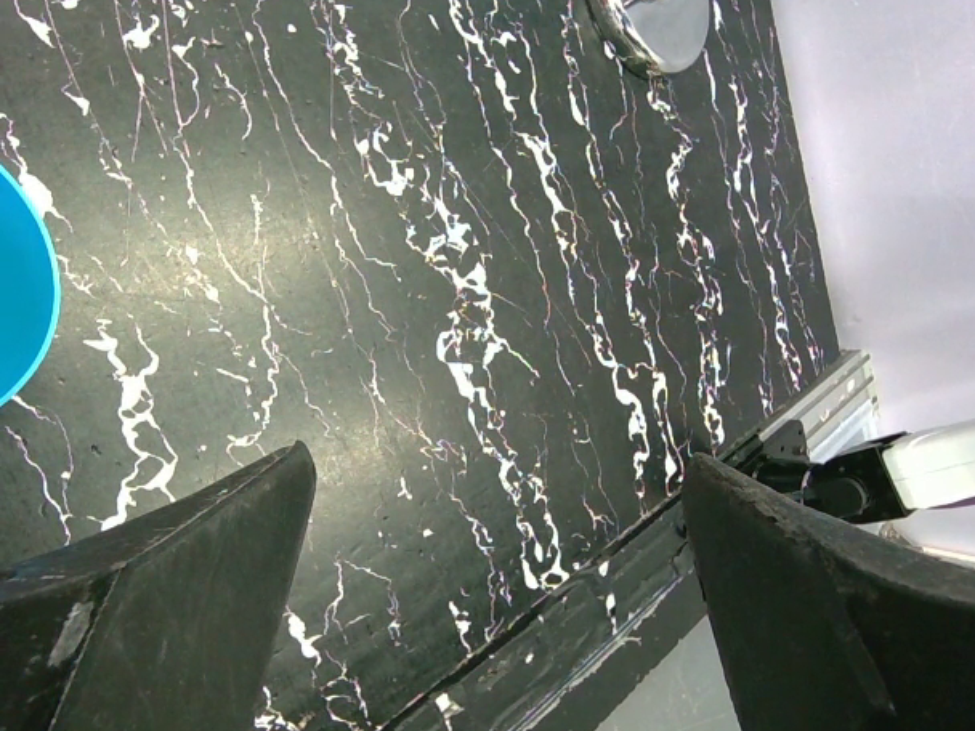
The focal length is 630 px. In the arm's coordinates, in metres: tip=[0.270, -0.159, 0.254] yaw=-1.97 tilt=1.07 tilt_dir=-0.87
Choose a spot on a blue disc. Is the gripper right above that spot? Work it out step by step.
Blue disc: at (24, 289)
Where the gripper would land: (219, 425)
Error right in the image ≈ -0.086 m
Error up in the image ≈ 0.062 m
Image right, in the arm's axes = (cos(yaw), sin(yaw)) = (cos(-1.97), sin(-1.97)) = (-0.389, -0.921)
Image up, in the arm's axes = (-sin(yaw), cos(yaw)) = (0.921, -0.389)
Move = error right × image right + error up × image up = -0.086 × (-0.389, -0.921) + 0.062 × (0.921, -0.389) = (0.091, 0.055) m
Target = tip + move = (0.270, -0.159) + (0.091, 0.055) = (0.361, -0.104) m
Distance to move = √(0.091² + 0.055²) = 0.106 m
Lined up (within 0.02 m)? 0.106 ≥ 0.02, so no
